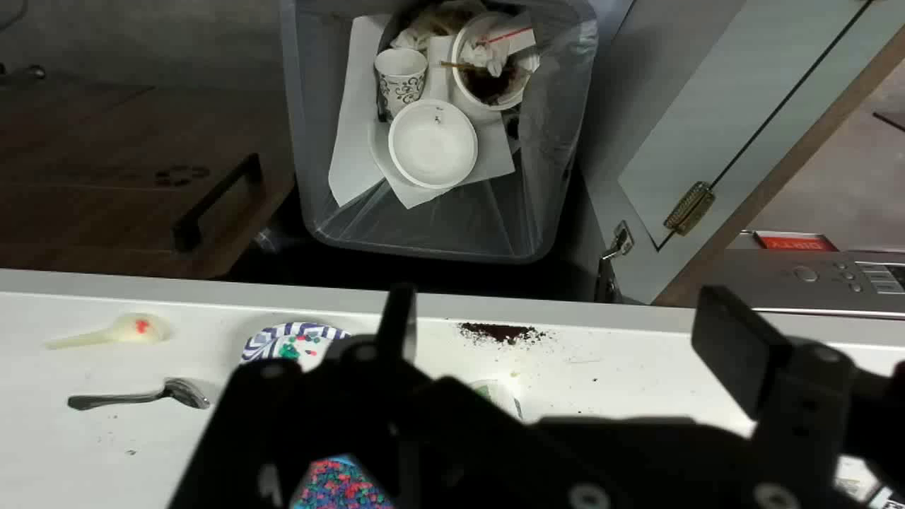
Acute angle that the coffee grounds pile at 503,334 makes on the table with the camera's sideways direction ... 1 degree
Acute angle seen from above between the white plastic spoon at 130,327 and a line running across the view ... 10 degrees
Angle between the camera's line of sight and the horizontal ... 57 degrees
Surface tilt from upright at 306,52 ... 18 degrees
